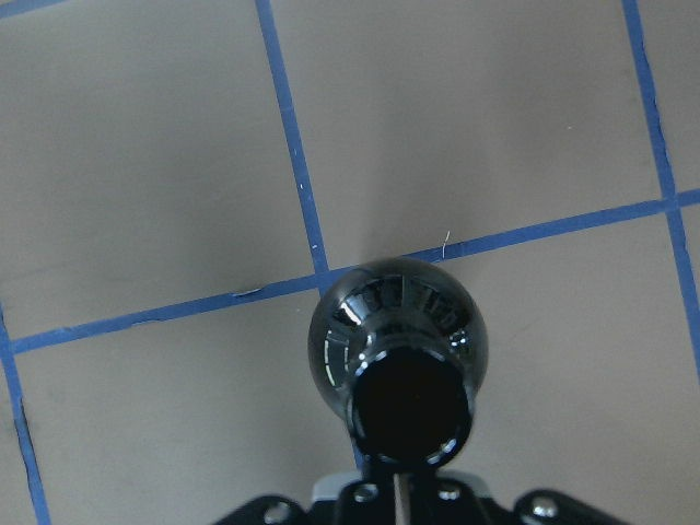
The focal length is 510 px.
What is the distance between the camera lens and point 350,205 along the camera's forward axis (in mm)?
352

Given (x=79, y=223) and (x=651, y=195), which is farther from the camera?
(x=79, y=223)

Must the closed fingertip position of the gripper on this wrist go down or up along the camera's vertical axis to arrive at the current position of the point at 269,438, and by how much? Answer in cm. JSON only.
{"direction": "down", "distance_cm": 6.8}

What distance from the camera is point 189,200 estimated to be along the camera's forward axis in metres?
0.36

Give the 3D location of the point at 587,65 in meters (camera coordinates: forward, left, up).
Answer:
(0.341, -0.156, 0.131)

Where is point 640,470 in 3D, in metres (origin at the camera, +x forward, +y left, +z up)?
(0.347, -0.196, -0.146)

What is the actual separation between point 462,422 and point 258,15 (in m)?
0.32

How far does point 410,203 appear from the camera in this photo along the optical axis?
1.149 feet

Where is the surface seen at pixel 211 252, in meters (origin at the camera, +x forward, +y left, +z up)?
(0.359, 0.103, 0.005)

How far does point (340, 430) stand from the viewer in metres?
0.36

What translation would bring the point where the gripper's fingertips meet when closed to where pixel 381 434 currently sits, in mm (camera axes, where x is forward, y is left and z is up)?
(-34, 5, 16)

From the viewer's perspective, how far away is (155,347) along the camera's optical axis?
0.36 metres

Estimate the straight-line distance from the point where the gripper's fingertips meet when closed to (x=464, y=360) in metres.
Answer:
0.06

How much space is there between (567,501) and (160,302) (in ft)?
1.04

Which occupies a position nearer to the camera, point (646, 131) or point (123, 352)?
point (646, 131)

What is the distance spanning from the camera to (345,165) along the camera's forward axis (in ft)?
1.16

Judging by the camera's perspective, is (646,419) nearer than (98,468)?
Yes

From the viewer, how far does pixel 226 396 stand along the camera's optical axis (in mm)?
362

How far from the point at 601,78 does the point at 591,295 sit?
5.81 inches

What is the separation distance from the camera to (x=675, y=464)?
0.34 m

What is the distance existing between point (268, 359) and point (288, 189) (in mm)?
121

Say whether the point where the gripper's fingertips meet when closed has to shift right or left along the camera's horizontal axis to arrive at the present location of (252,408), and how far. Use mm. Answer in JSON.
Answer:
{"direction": "left", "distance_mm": 85}

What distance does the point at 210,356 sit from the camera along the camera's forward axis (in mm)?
361

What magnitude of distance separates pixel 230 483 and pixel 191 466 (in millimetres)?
31

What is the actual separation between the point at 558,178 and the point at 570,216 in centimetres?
2.7
